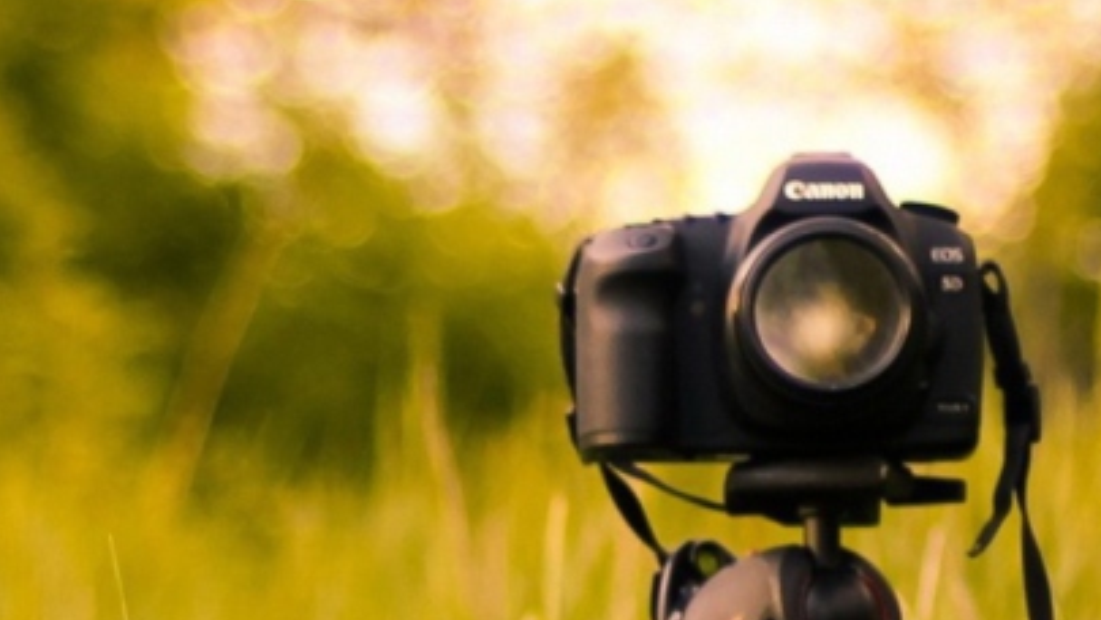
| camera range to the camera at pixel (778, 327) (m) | 1.24 |
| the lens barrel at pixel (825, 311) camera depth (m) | 1.24 |
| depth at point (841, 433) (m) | 1.26 |
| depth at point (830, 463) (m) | 1.26 |
